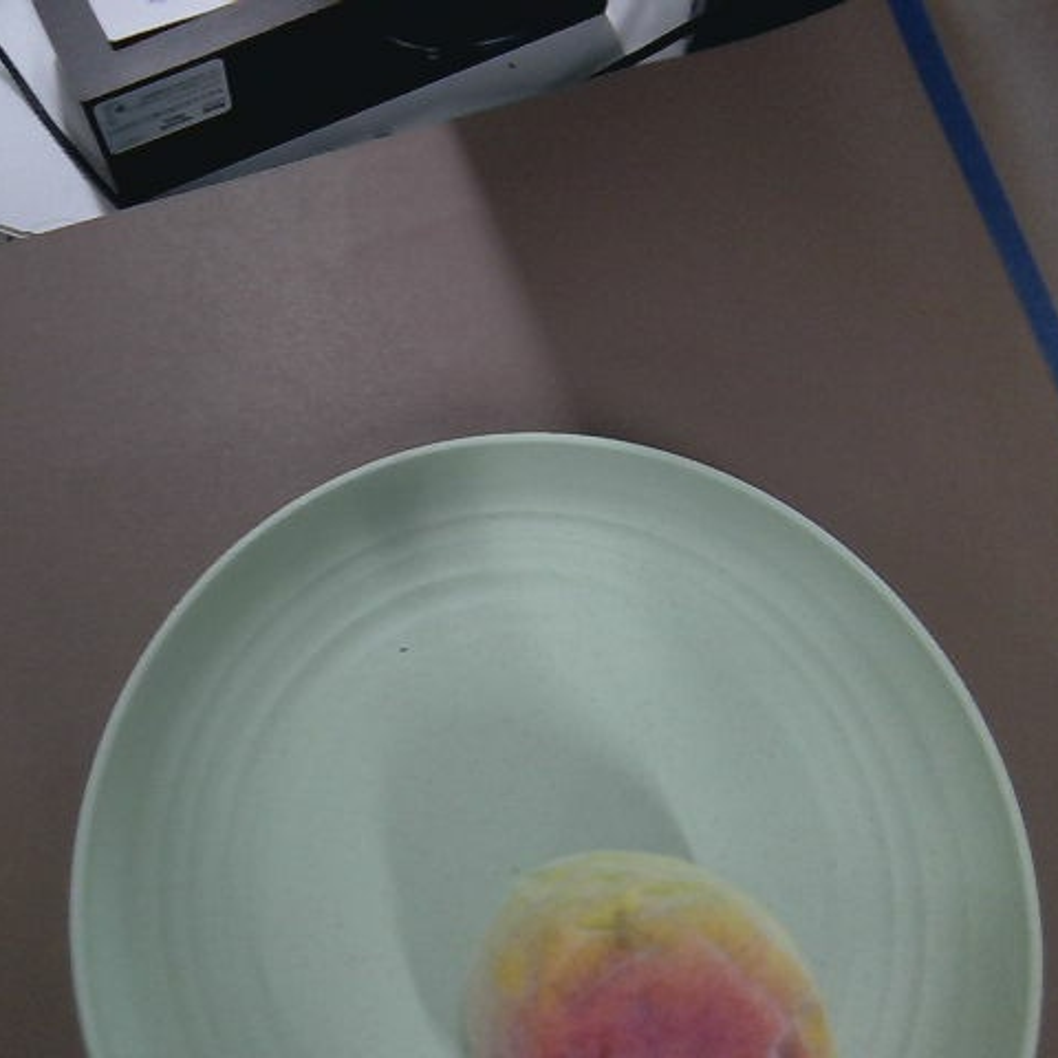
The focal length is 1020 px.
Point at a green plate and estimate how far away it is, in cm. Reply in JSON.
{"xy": [400, 726], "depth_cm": 27.3}
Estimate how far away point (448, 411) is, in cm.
29.9
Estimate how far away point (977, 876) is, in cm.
24.8
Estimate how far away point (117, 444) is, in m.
0.295
